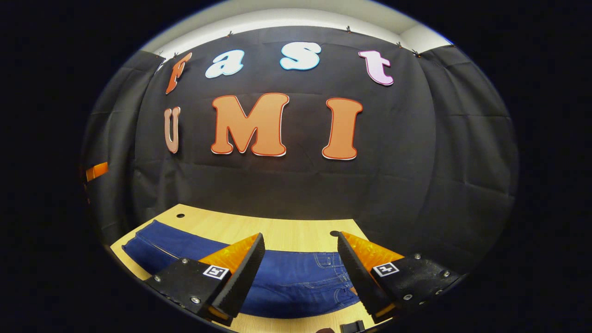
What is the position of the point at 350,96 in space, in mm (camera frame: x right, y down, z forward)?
(234, -360, 539)

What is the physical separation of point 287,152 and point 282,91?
30.6cm

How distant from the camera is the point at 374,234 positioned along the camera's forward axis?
1.983 feet

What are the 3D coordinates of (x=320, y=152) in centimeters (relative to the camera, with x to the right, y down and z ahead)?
(9.6, -8.3, 59.7)

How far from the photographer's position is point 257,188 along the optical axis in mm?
635

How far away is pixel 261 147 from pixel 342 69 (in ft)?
1.83

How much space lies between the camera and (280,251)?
1.338 feet

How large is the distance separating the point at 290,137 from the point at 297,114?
115mm

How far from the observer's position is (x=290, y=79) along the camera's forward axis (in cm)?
53.7

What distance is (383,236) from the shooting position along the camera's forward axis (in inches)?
22.89

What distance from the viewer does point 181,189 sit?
2.130ft

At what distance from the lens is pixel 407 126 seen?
1.738 ft

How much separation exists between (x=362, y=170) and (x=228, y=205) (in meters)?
0.66

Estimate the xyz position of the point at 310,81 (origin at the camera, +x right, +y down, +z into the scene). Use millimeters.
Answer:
(58, -436, 535)

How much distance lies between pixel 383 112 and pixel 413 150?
0.788 ft

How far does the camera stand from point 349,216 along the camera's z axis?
0.65 meters

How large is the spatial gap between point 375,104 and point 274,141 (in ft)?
1.62

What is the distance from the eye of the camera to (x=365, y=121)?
559 mm
